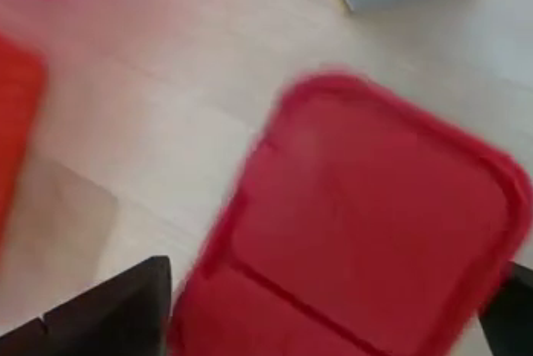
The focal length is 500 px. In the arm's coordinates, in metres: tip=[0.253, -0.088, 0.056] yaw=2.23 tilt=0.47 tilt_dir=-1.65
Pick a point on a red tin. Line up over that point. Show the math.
Red tin: pixel (348, 263)
Where the gripper would land: (322, 275)
Gap right in the image ~ 0.011 m
Gap up in the image ~ 0.007 m
Image right, in the arm's axes = (cos(yaw), sin(yaw)) = (cos(2.23), sin(2.23)) = (-0.612, 0.790)
Image up, in the arm's axes = (-sin(yaw), cos(yaw)) = (-0.790, -0.612)
Move = gap right * image right + gap up * image up = 0.011 * (-0.612, 0.790) + 0.007 * (-0.790, -0.612) = (-0.012, 0.004) m
Goal = tip + move = (0.253, -0.088) + (-0.012, 0.004) = (0.241, -0.084) m
Length of the move = sqrt((-0.012)**2 + 0.004**2) = 0.013 m
Lined up before the move (within 0.02 m)? 0.013 < 0.02, so yes
